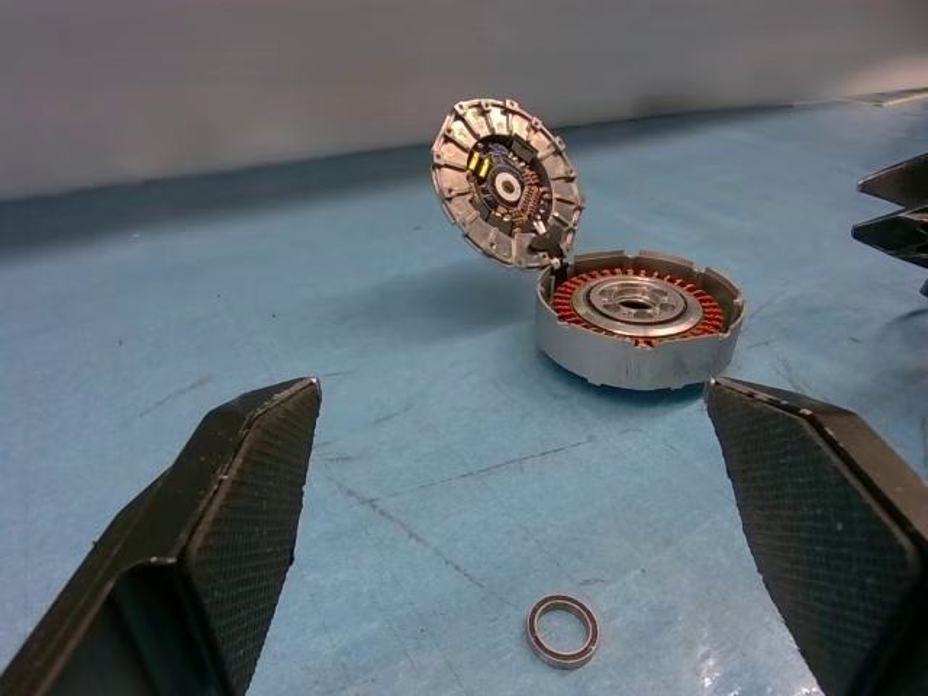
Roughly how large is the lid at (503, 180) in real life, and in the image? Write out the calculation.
Actual size: about 8.8 cm
Edge pixels: (439, 134), (575, 233)
Apparent size = sqrt((575 - 439)^2 + (233 - 134)^2) = 168 px
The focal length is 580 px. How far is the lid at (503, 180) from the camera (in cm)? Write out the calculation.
Depth = focal length * actual size / apparent size = 580 * 8.8 / 168 = 30.4 cm
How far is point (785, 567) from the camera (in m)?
0.081
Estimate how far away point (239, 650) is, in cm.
7.2
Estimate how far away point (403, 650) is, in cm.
16.3
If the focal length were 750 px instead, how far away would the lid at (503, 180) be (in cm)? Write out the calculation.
Depth = focal length * actual size / apparent size = 750 * 8.8 / 168 = 39.3 cm
